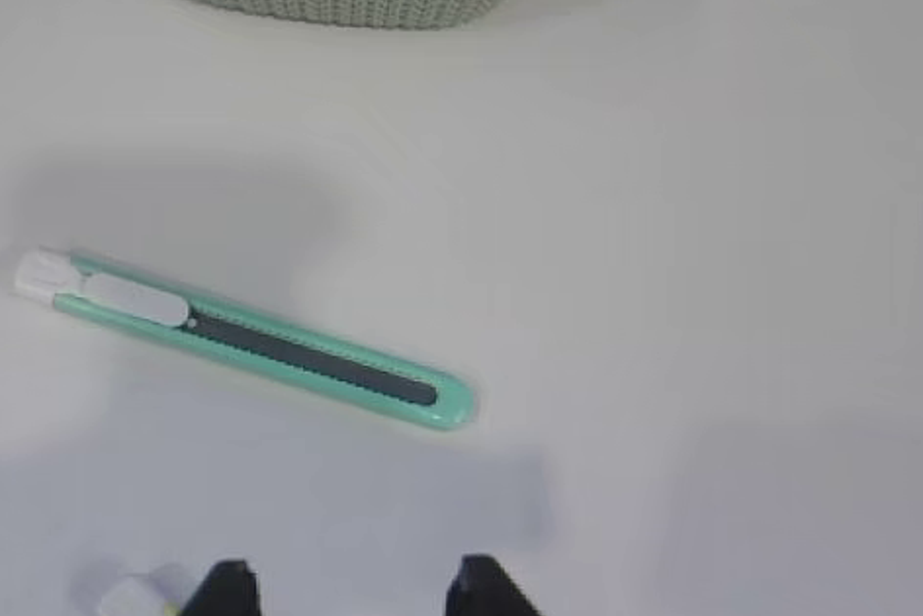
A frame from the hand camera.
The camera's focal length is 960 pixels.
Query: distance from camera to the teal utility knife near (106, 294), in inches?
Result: 10.2 inches
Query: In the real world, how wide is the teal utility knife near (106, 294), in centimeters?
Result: 1.6 centimeters
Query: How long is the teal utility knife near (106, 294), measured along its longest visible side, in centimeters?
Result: 12.9 centimeters
